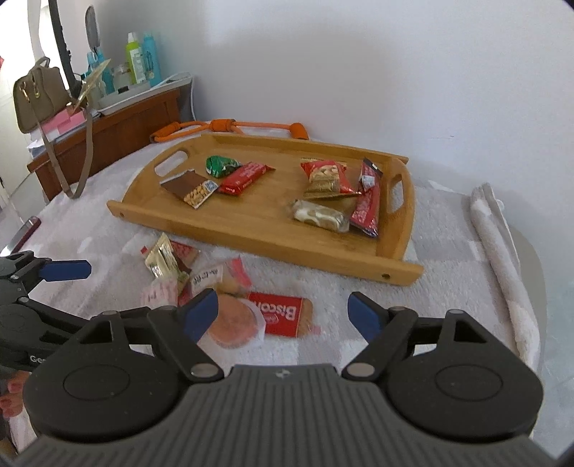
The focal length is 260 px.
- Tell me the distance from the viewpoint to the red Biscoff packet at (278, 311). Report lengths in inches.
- 8.2 in
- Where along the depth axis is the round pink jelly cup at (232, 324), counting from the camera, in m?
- 0.180 m
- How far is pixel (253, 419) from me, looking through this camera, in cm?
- 4.1 cm
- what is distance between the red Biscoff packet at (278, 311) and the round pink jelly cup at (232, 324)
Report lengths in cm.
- 4.2 cm
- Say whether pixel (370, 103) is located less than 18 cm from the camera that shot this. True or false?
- false
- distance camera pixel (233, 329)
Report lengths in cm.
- 18.5 cm
